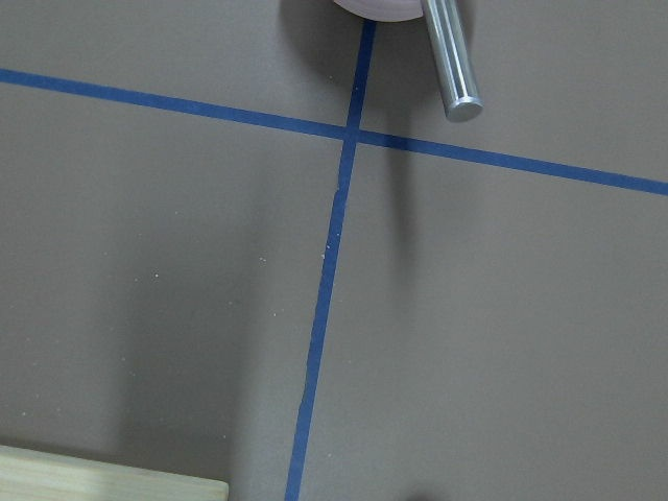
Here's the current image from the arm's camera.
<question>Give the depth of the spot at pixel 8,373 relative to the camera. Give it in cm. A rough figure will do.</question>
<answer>35 cm.</answer>
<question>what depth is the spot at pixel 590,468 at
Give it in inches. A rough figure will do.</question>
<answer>14 in.</answer>
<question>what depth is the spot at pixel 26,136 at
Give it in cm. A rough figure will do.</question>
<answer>36 cm.</answer>
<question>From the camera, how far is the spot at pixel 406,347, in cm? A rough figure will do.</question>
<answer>36 cm.</answer>
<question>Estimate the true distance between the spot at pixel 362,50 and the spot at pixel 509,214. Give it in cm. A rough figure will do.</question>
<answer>17 cm.</answer>
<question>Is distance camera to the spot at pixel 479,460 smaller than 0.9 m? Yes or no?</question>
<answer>Yes.</answer>
